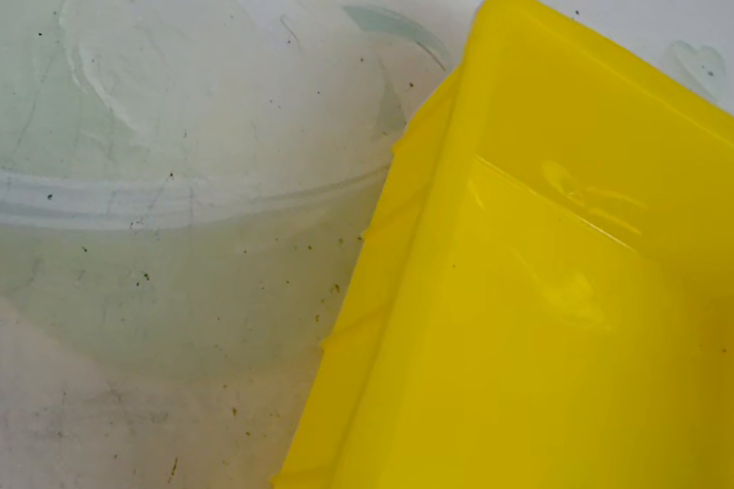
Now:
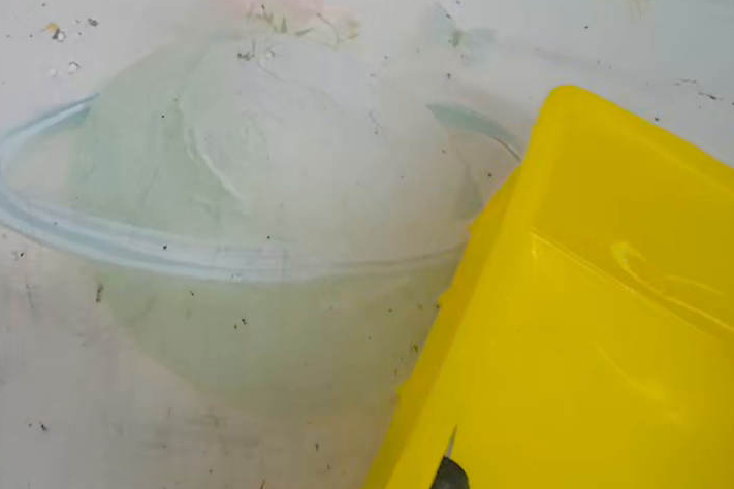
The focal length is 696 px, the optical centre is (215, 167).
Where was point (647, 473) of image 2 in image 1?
[571, 396]
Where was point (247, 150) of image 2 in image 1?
[142, 70]
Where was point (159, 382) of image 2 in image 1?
[50, 359]
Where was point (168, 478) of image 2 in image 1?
[67, 471]
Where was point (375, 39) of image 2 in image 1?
out of view
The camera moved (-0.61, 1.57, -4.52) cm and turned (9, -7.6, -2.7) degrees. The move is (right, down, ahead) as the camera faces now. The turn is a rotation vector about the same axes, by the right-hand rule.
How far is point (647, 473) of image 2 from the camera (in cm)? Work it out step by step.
Match in image 1: (571, 396)
Lens distortion: small, but non-square pixels can throw off triangulation
Estimated depth ≈ 27.7 cm
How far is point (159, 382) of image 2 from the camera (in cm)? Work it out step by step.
Match in image 1: (50, 359)
Lens distortion: small, but non-square pixels can throw off triangulation
Estimated depth ≈ 26.9 cm
